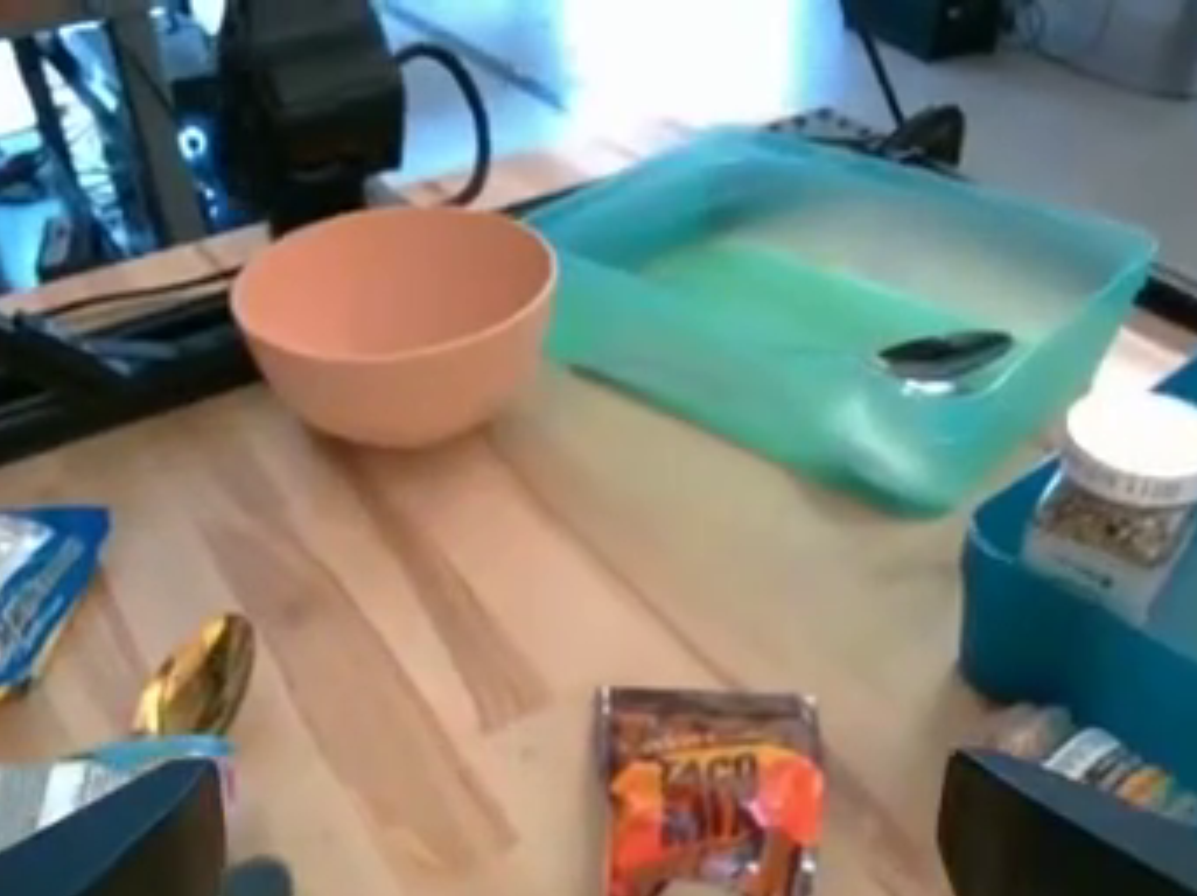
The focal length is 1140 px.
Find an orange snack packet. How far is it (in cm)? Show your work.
Location: (712, 775)
Edges: (609, 813), (819, 821)
Span in the image = √((819 - 609)² + (821 - 813)²) = 210 px
Real span ≈ 6.5 cm
Depth = focal length × real span / span in the image = 1140 × 6.5 / 210 = 35.3 cm
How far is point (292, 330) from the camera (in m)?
0.56
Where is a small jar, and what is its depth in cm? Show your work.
Location: (1149, 442)
Edges: (1081, 589), (1164, 396)
Span in the image = √((1164 - 1081)² + (589 - 396)²) = 210 px
Real span ≈ 6.4 cm
Depth = focal length × real span / span in the image = 1140 × 6.4 / 210 = 34.7 cm
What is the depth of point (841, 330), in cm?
60.5
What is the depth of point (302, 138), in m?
0.54
